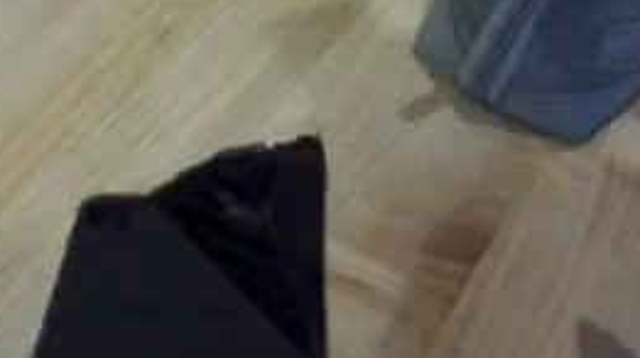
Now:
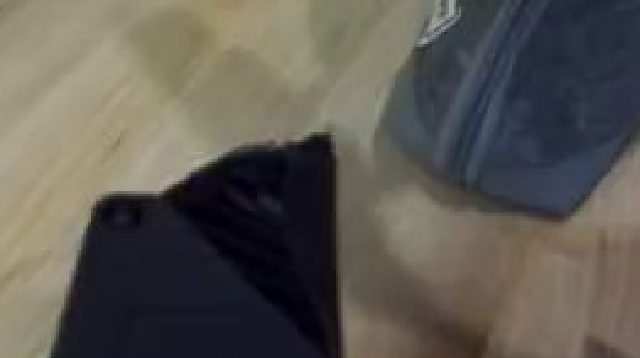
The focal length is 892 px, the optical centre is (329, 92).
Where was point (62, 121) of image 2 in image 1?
[117, 7]
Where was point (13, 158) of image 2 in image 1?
[70, 36]
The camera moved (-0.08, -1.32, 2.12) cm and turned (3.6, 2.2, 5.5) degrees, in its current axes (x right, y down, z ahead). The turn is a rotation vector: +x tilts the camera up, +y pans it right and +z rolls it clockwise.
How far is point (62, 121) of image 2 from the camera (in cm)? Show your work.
Match in image 1: (117, 7)
Lens distortion: small
Corrected for the turn = (117, 7) rotated by (-3.6, -2.2, -5.5) degrees = (77, 85)
Shift in y = 85 - 121 = -36 px
Pixels from centre = 85 - 92 = -7 px
Depth = (focal length · move down - pixels from centre · move ahead) / shift = (892 · (-1.32) - (-7) · 2.12) / (-36) = (-1177.44 - (-14.84)) / (-36) = -1162.6 / (-36) = 32.3 cm
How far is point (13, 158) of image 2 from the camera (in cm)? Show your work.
Match in image 1: (70, 36)
Lens distortion: small
Corrected for the turn = (70, 36) rotated by (-3.6, -2.2, -5.5) degrees = (31, 119)
Shift in y = 119 - 158 = -39 px
Pixels from centre = 119 - 92 = 27 px
Depth = (focal length · move down - pixels from centre · move ahead) / shift = (892 · (-1.32) - 27 · 2.12) / (-39) = (-1177.44 - 57.24) / (-39) = -1234.68 / (-39) = 31.7 cm
